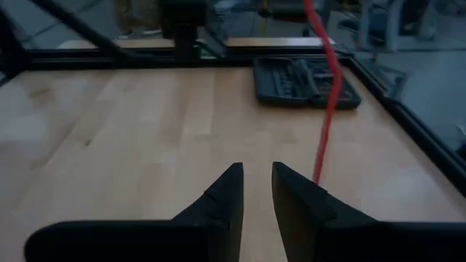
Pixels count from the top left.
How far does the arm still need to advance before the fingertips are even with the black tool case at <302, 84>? 34 centimetres.
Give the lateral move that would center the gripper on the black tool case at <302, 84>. 11 centimetres to the right.
